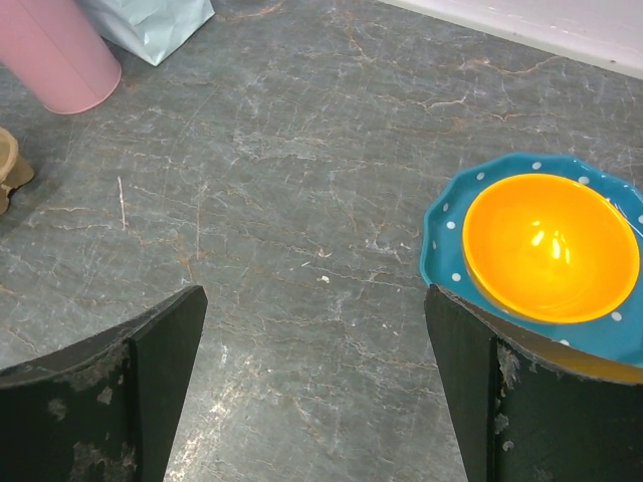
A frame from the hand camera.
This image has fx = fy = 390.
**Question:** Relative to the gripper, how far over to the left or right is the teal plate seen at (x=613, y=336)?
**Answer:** right 22.1 centimetres

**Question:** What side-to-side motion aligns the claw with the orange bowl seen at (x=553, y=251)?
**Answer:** right 17.6 centimetres

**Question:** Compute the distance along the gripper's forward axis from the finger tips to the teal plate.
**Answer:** 5.1 centimetres

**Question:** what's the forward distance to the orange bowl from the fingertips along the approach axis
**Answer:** 10.1 centimetres

